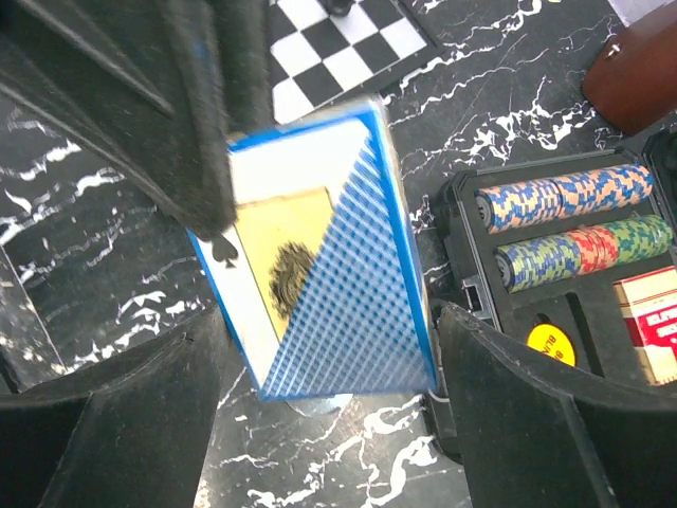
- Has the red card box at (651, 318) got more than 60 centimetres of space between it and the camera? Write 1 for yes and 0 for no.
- 0
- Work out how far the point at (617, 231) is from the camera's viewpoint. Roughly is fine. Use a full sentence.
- In this image, the depth of the point at (617, 231) is roughly 36 centimetres.
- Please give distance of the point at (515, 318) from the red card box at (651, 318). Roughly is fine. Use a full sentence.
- The vector from the point at (515, 318) to the red card box at (651, 318) has a length of 12 centimetres.
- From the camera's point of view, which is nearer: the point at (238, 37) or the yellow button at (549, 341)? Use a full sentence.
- Between the point at (238, 37) and the yellow button at (549, 341), the one closer to the camera is the point at (238, 37).
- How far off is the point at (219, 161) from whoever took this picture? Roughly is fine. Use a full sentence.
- The depth of the point at (219, 161) is 11 centimetres.
